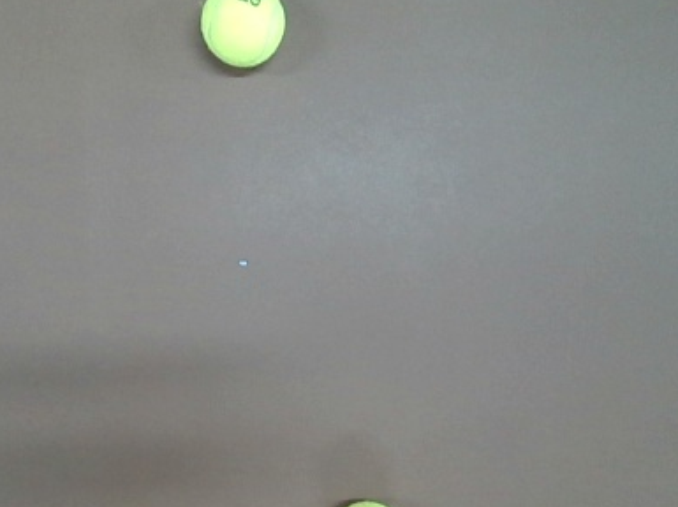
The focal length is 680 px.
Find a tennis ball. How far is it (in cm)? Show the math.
Pixel: (242, 14)
Edges: (201, 22), (284, 22)
Size in pixels = 284 − 201 = 83 px
Actual size ≈ 6.7 cm
Distance from the camera = focal length × actual size ÷ size in pixels = 680 × 6.7 ÷ 83 = 54.9 cm
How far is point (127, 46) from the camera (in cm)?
59.6
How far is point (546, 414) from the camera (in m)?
0.638
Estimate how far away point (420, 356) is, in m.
0.632
